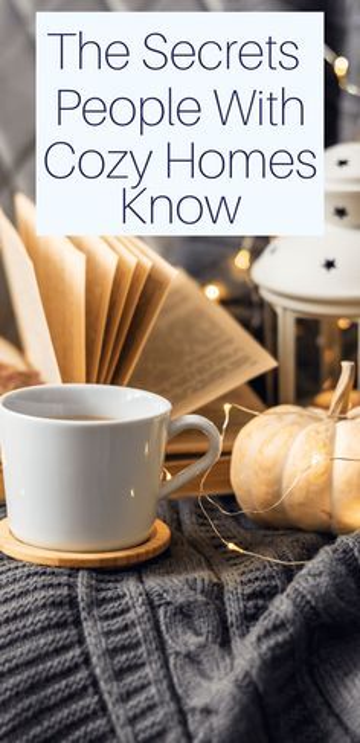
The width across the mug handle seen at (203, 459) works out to 2.7 cm.
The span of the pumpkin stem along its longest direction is 3.1 cm.
